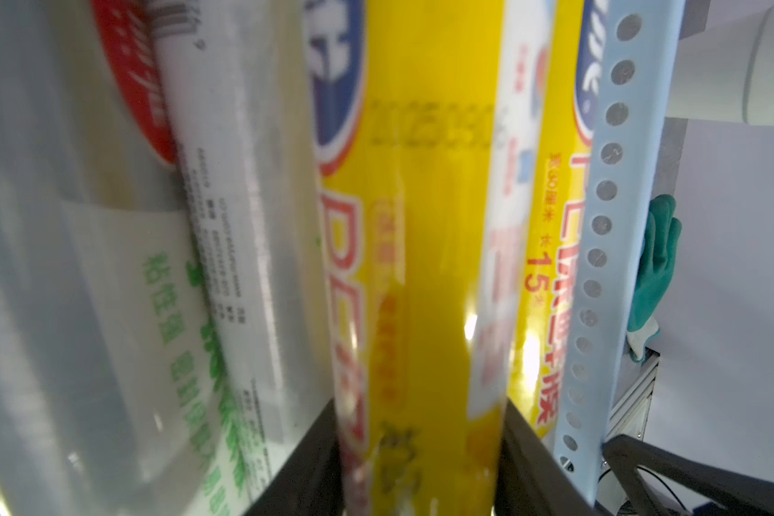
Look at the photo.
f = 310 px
**Question:** lateral offset of the plastic wrap at x=105, y=431 from the end effector's fingertips. Answer in cm. Reply in plain English.
**Answer:** The TCP must translate sideways to align with the plastic wrap at x=105, y=431, by 6.9cm to the left.

**Question:** Looking at this frame, should the TCP go left to align with the white pot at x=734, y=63? True or false?
**Answer:** false

**Question:** Up-down offset from the TCP line to the white pot, per the wrist camera (cm)? Reply in plain English.
**Answer:** On the wrist cam picture, the white pot is away from where the fingers aim, vertically, by 9.5cm up.

**Question:** How deep is the white pot relative to the fingertips, in the gripper's pointing direction (cm)? Reply in plain English.
**Answer:** Moving straight along its axis, the tool tip reaches the level of the white pot after 22.5cm.

